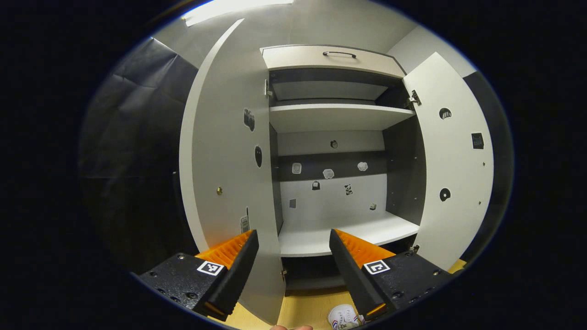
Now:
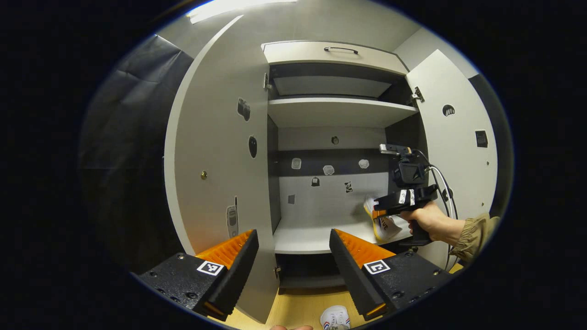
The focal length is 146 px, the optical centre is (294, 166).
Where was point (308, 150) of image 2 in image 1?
[308, 155]
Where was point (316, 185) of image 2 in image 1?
[316, 189]
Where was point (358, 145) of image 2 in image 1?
[357, 148]
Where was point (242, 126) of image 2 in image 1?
[248, 136]
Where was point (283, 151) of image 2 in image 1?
[283, 156]
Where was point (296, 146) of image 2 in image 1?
[296, 151]
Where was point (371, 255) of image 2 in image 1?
on the gripper
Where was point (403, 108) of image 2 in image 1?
[400, 112]
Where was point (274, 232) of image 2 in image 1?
[279, 236]
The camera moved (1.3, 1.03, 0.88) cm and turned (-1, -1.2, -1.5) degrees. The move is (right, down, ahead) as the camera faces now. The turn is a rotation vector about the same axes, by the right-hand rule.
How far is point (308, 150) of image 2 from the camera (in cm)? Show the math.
Same point in image 1: (308, 155)
Lens distortion: small
Without the rotation = (308, 155) rotated by (1, 1.2, 1.5) degrees = (311, 153)
Shift in x = 311 - 308 = 3 px, too small to triangulate
Depth by eye ≈ 58.4 cm
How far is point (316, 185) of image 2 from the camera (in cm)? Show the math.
Same point in image 1: (316, 189)
Lens distortion: small
Without the rotation = (316, 189) rotated by (1, 1.2, 1.5) degrees = (318, 187)
Shift in x = 318 - 316 = 2 px, too small to triangulate
Depth by eye ≈ 59.3 cm
